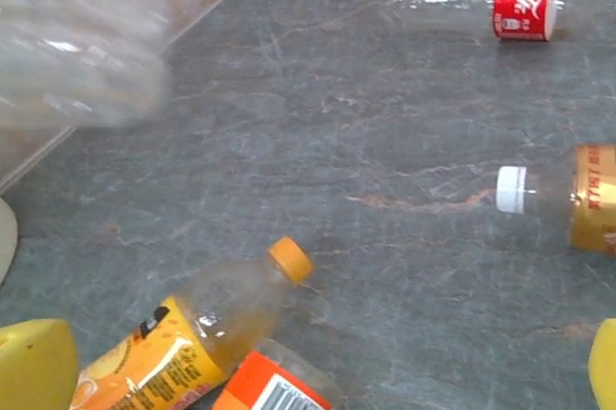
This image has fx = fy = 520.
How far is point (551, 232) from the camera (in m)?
0.34
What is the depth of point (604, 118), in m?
0.40
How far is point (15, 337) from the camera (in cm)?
8.1
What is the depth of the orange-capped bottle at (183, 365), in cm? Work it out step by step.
Physical size: about 5.6 cm
Endpoints: (144, 321), (207, 393)
Size in the image = sqrt((207 - 144)^2 + (393 - 321)^2) = 96 px
Distance from the camera = focal length * physical size / size in the image = 520 * 5.6 / 96 = 30.3 cm
